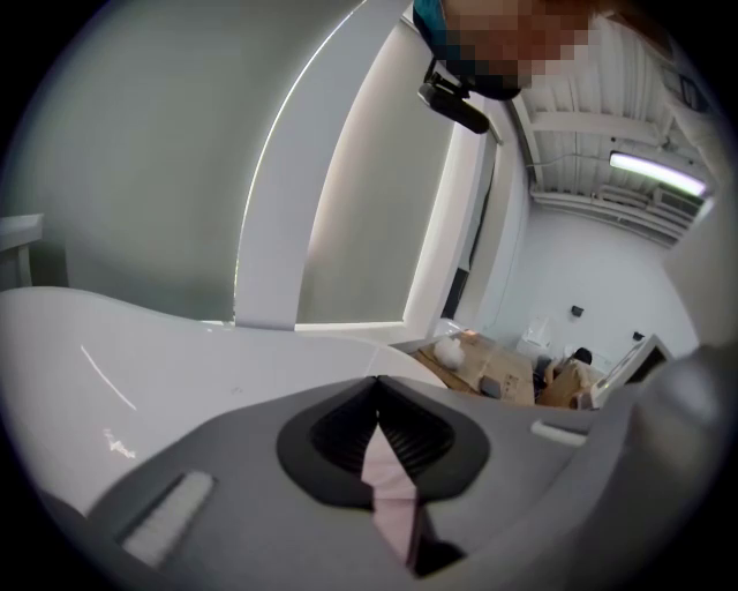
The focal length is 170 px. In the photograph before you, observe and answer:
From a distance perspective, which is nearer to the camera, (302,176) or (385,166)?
(302,176)

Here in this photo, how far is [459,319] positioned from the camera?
1.654 m

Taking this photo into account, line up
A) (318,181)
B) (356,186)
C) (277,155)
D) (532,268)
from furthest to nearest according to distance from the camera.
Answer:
(532,268) → (356,186) → (318,181) → (277,155)

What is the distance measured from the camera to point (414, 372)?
0.554 metres

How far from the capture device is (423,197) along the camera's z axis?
939 millimetres

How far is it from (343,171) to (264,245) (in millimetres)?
458

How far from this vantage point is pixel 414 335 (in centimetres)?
106.6

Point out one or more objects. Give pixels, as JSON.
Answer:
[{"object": "cloth", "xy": [386, 485]}]

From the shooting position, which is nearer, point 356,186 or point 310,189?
point 310,189

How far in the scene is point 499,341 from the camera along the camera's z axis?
7.900ft

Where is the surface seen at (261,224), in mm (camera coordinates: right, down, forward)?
(-313, -195, 424)

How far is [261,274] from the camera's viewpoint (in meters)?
0.467

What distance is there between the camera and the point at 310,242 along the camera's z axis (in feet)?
2.208

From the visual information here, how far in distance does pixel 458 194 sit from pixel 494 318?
6.046 feet

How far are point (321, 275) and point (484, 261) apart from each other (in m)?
1.518

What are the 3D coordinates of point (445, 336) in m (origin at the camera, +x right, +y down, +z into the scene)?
(0.542, 0.318, 1.197)

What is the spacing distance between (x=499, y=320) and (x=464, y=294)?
51.62 inches

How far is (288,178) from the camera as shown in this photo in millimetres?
421
